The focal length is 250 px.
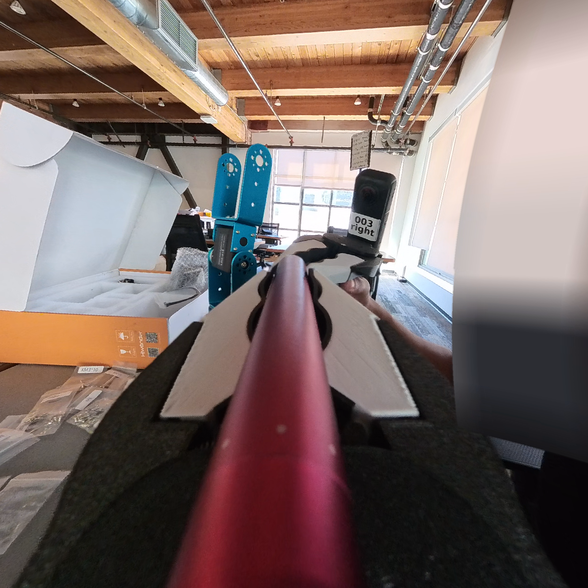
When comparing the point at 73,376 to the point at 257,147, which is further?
the point at 73,376

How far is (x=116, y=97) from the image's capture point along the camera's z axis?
486.0 centimetres

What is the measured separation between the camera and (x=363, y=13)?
2747mm

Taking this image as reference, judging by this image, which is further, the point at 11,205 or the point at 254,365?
the point at 11,205

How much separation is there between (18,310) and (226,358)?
46.1cm

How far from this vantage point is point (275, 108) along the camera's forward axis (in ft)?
16.285

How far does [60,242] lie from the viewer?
17.61 inches

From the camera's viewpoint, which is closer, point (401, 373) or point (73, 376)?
point (401, 373)

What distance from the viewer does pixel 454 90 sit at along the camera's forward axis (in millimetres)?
3761

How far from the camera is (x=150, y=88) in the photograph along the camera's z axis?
4.490 meters

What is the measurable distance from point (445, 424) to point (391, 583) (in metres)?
0.035

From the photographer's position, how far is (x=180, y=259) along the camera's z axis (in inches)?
24.32

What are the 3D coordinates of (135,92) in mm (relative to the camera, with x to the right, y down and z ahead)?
(-2959, -3766, 4614)

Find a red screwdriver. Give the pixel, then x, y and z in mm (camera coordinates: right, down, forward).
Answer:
[280,382], at (-3, 19, 53)

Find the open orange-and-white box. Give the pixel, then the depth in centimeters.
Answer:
[79,334], 36.3 centimeters

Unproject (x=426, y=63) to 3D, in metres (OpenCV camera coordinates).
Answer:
(1.655, -2.890, 3.089)

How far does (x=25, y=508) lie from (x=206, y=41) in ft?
14.966

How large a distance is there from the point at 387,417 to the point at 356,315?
4.1 centimetres

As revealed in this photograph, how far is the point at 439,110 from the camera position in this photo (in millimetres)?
4324
